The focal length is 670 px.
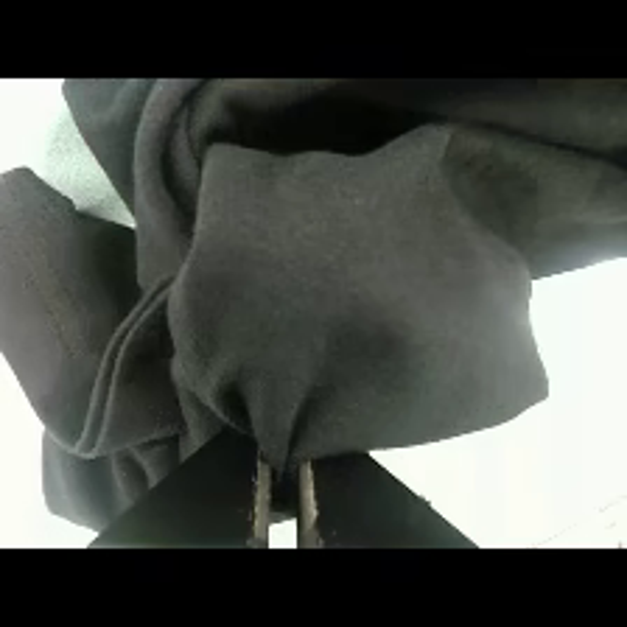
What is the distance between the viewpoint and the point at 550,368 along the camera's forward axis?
0.904ft

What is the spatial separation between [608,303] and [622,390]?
0.151 ft

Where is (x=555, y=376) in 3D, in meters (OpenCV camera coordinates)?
(0.109, 0.022, 0.278)

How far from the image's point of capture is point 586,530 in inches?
12.61

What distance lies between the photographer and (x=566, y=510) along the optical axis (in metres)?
0.310

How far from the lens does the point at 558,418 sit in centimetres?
28.7

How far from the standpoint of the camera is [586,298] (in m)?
0.270

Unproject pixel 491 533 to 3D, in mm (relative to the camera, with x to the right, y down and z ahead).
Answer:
(87, 92, 294)

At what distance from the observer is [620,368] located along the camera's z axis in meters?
0.291

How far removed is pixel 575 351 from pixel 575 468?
0.198ft

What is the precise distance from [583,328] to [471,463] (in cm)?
7.2

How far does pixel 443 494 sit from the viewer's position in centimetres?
27.5

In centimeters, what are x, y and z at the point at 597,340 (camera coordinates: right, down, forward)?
(12.8, 0.7, 28.1)

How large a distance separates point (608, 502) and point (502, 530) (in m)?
0.062

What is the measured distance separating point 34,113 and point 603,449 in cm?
27.1

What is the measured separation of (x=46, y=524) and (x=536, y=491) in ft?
0.670

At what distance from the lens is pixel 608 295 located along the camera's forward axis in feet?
0.901

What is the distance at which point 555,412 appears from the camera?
285mm
